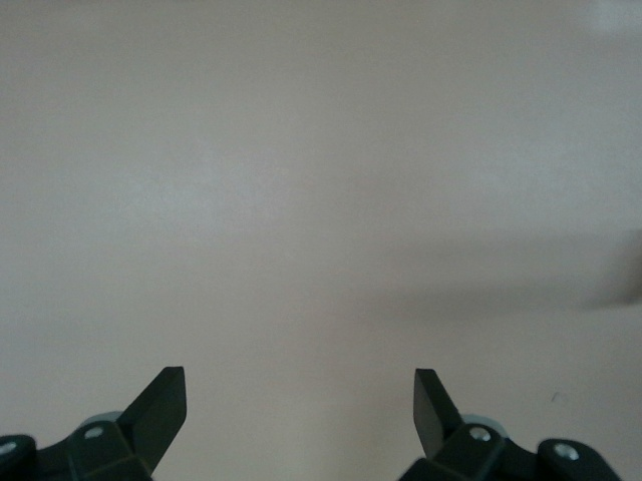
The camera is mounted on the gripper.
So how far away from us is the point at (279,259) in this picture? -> Approximately 616 millimeters.
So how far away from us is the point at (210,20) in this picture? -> Approximately 588 millimeters.
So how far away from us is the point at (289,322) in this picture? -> Approximately 624 millimeters.
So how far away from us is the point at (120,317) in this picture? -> Approximately 625 millimeters.
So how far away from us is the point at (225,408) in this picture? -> Approximately 637 millimeters.
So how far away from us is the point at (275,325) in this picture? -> Approximately 624 millimeters.
